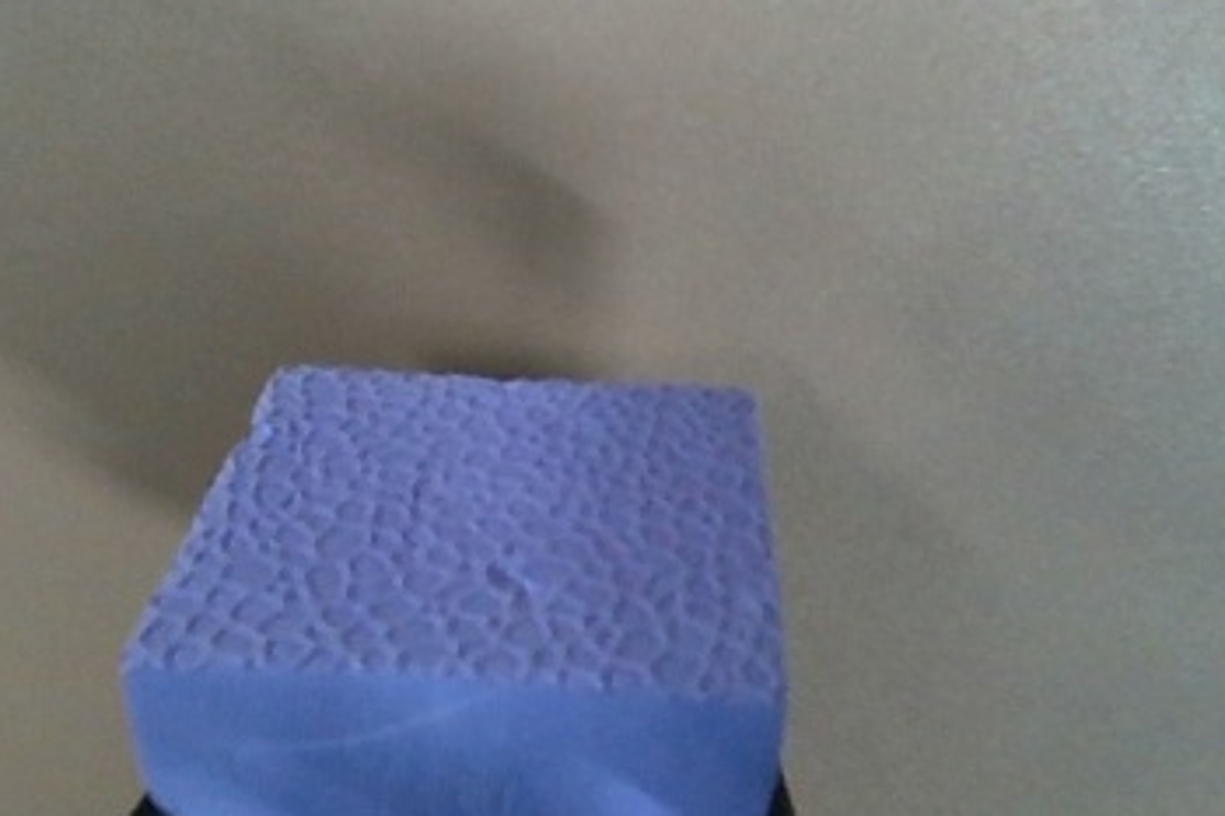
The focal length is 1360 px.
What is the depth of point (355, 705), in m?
0.117
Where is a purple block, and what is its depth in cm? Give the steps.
Pixel: (453, 674)
Opposite edges: (138, 749), (775, 749)
Apparent size = 775 - 138 = 637 px
Actual size: about 5.7 cm
Depth = focal length * actual size / apparent size = 1360 * 5.7 / 637 = 12.2 cm
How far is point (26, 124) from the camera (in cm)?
20.1
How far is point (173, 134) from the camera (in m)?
0.200
